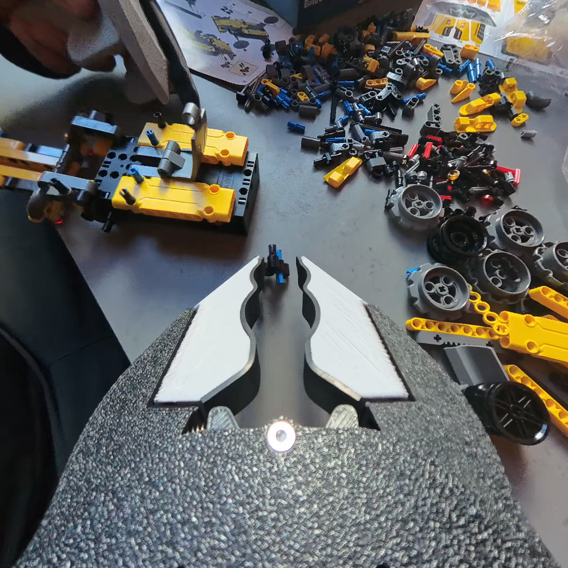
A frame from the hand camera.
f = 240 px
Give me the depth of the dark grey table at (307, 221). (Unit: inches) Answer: 7.3
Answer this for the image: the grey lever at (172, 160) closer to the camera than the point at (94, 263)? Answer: yes
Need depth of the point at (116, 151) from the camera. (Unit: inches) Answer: 6.4
